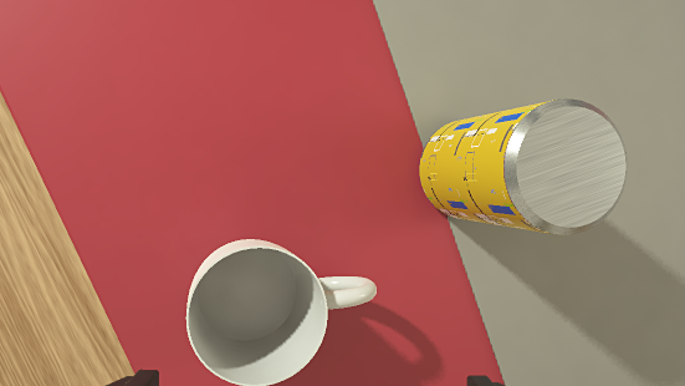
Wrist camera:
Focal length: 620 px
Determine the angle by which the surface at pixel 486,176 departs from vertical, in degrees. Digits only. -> 0
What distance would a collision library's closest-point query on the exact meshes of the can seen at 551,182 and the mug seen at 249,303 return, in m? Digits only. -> 0.067
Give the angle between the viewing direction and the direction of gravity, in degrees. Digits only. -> 14
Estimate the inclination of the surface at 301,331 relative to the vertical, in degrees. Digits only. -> 3
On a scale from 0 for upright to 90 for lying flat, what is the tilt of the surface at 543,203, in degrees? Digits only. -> 90
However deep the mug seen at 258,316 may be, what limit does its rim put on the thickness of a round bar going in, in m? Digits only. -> 0.071
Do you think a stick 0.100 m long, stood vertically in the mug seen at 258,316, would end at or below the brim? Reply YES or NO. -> NO.
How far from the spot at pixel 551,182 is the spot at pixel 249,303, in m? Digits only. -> 0.196
